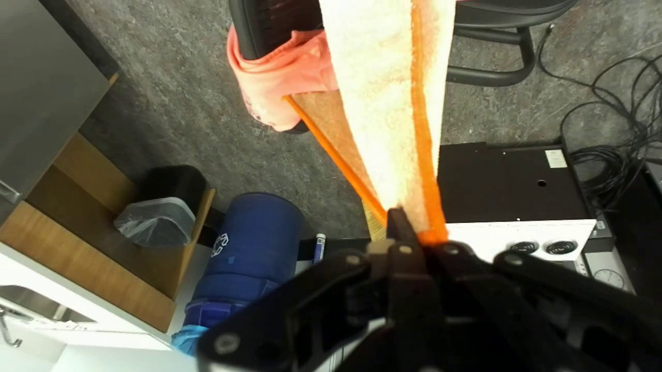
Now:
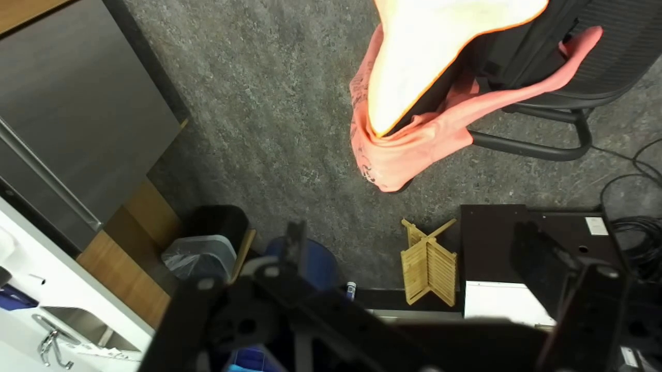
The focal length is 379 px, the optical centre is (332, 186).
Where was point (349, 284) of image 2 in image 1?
[319, 236]
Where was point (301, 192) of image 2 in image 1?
[255, 146]
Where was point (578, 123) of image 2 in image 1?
[522, 44]
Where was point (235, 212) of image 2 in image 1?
[190, 172]
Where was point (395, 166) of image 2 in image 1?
[277, 96]
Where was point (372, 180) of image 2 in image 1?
[259, 117]
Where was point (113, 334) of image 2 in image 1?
[66, 307]
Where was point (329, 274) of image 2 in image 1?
[295, 228]
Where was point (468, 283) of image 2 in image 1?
hidden
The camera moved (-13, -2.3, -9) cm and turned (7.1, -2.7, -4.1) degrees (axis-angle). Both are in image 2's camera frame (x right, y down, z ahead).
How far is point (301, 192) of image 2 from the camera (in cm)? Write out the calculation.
In image 1: (255, 146)
Lens distortion: small
Without the rotation = (255, 146) rotated by (-7.1, 2.7, 4.1) degrees = (275, 189)
Disparity in x = 275 − 301 = -26 px
Pixels from centre = 275 − 332 = -57 px
Depth = (focal length × move right − pixels from centre × move ahead) / disparity = (379 × (-13) − (-57) × (-9)) / (-26) = (-4927 − 513) / (-26) = -5440 / (-26) = 209.2 cm
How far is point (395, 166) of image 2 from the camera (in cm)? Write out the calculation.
In image 1: (277, 96)
Lens distortion: small
Without the rotation = (277, 96) rotated by (-7.1, 2.7, 4.1) degrees = (301, 142)
Disparity in x = 301 − 395 = -94 px
Pixels from centre = 301 − 332 = -31 px
Depth = (focal length × move right − pixels from centre × move ahead) / disparity = (379 × (-13) − (-31) × (-9)) / (-94) = (-4927 − 279) / (-94) = -5206 / (-94) = 55.4 cm
